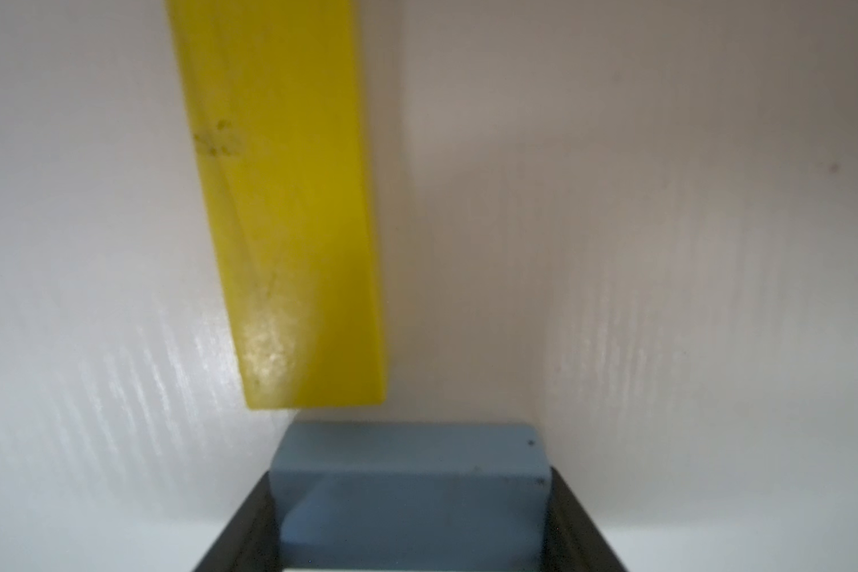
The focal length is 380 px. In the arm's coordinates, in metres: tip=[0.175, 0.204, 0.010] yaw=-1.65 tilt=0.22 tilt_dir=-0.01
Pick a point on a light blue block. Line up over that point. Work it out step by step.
Light blue block: pixel (407, 494)
Spot straight below the gripper: (402, 500)
Offset right in the picture: about 0.001 m
Offset up in the picture: about 0.013 m
Picture right, in the arm's axes = (cos(yaw), sin(yaw)) = (cos(-1.65), sin(-1.65)) = (-0.079, -0.997)
Picture up, in the arm's axes = (-sin(yaw), cos(yaw)) = (0.997, -0.079)
Move = offset right * picture right + offset up * picture up = 0.001 * (-0.079, -0.997) + 0.013 * (0.997, -0.079) = (0.013, -0.002) m
New position = tip + move = (0.175, 0.204) + (0.013, -0.002) = (0.188, 0.202) m
Length of the move = sqrt(0.013^2 + (-0.002)^2) = 0.013 m
Lined up to begin with (within 0.02 m)? 0.013 < 0.02, so yes
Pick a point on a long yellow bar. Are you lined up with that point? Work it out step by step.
Long yellow bar: pixel (282, 180)
Spot straight below the gripper: (402, 500)
Offset right in the picture: about -0.022 m
Offset up in the picture: about 0.073 m
Picture right, in the arm's axes = (cos(yaw), sin(yaw)) = (cos(-1.65), sin(-1.65)) = (-0.079, -0.997)
Picture up, in the arm's axes = (-sin(yaw), cos(yaw)) = (0.997, -0.079)
Move = offset right * picture right + offset up * picture up = -0.022 * (-0.079, -0.997) + 0.073 * (0.997, -0.079) = (0.075, 0.016) m
New position = tip + move = (0.175, 0.204) + (0.075, 0.016) = (0.250, 0.220) m
Length of the move = sqrt(0.075^2 + 0.016^2) = 0.077 m
Lined up (within 0.02 m)? 0.077 >= 0.02, so no
